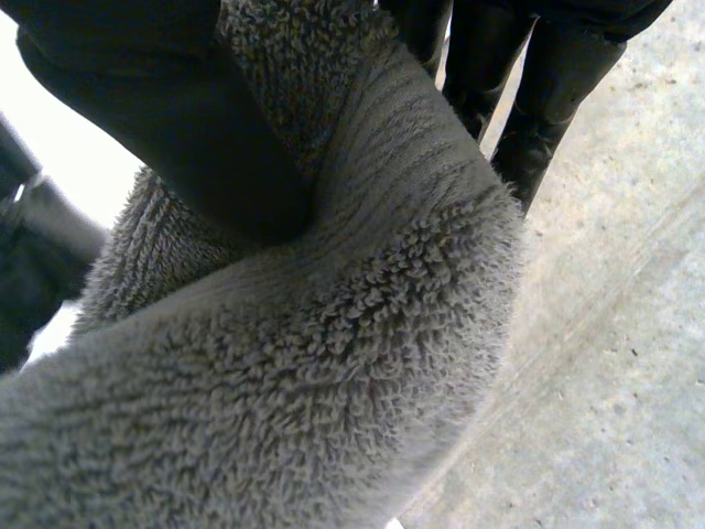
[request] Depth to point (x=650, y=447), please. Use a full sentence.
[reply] The camera is separated from point (x=650, y=447) by 546 millimetres.
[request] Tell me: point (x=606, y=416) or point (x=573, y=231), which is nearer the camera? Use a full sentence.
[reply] In this photo, of point (x=606, y=416) and point (x=573, y=231), the one closer to the camera is point (x=606, y=416).
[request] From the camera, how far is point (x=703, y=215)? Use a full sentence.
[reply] Point (x=703, y=215) has a depth from the camera of 592 millimetres.
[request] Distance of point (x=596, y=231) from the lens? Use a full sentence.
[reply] Measured from the camera, point (x=596, y=231) is 658 millimetres away.
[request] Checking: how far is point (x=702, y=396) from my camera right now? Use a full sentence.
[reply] The range from the camera to point (x=702, y=396) is 534 millimetres.
